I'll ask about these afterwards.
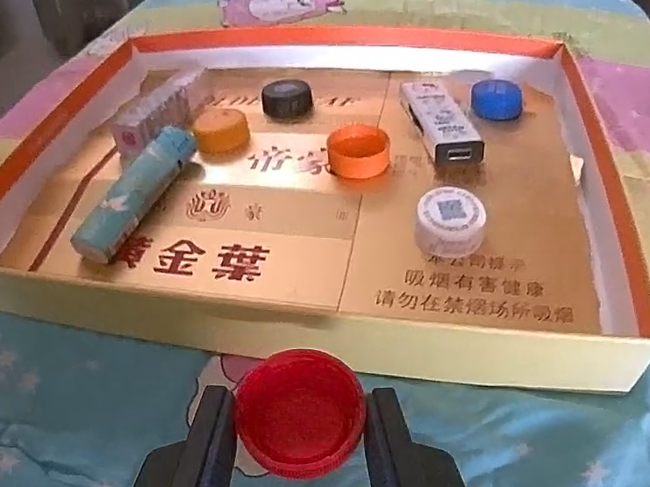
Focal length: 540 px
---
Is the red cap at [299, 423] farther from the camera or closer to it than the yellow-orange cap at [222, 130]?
closer

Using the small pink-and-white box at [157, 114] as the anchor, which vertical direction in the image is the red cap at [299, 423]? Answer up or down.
down

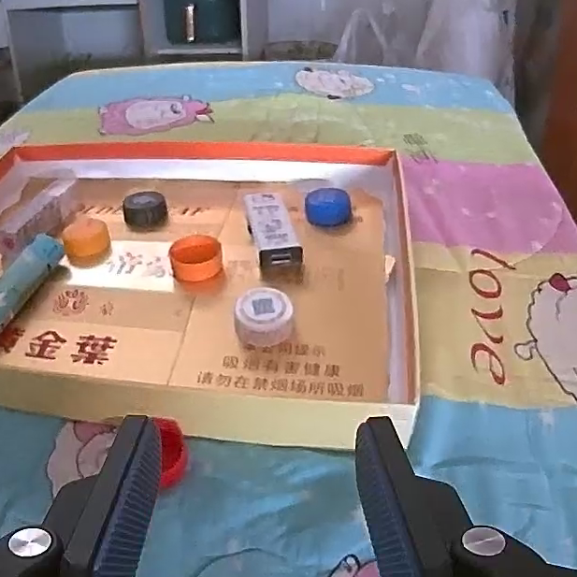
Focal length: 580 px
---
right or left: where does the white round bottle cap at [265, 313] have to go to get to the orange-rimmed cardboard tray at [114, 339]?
left

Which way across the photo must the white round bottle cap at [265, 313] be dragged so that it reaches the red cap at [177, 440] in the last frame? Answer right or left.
left

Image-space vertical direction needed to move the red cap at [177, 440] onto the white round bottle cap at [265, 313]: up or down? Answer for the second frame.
up

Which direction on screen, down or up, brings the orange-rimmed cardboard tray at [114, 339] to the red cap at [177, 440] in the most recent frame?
down

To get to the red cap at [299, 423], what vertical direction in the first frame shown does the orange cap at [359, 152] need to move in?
down

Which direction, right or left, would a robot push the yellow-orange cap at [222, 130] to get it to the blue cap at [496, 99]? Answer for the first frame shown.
right

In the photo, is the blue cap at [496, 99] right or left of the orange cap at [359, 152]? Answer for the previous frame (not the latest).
right

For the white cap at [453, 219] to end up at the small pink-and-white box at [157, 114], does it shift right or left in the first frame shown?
left

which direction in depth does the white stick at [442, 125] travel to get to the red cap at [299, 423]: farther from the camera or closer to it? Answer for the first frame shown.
closer

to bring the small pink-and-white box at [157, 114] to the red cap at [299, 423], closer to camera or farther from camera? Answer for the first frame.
closer

